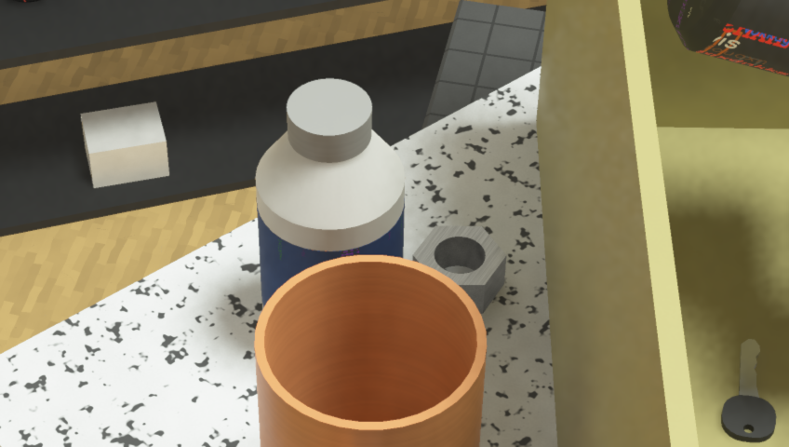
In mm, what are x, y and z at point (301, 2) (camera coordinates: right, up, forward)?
(-89, 213, 1831)

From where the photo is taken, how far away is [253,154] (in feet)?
6.54

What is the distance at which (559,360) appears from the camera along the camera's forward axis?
0.70m

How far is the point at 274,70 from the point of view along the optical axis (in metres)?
2.09

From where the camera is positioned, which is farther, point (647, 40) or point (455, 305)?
point (647, 40)

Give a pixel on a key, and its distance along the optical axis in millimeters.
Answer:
(748,402), 714 millimeters

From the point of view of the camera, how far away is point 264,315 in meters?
0.60

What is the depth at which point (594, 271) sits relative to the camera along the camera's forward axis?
0.59 metres

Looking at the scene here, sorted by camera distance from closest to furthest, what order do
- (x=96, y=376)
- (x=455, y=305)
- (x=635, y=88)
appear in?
(x=635, y=88) < (x=455, y=305) < (x=96, y=376)

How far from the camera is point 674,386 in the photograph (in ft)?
1.45

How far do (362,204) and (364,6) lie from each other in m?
1.53

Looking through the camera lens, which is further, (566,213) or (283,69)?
(283,69)

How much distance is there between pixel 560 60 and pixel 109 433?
0.22m

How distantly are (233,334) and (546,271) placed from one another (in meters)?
0.13

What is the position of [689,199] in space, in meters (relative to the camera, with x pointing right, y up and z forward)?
(0.123, 0.010, 0.794)

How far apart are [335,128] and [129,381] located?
0.452 feet

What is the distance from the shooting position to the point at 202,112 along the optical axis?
6.688ft

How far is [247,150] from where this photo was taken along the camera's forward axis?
1997 mm
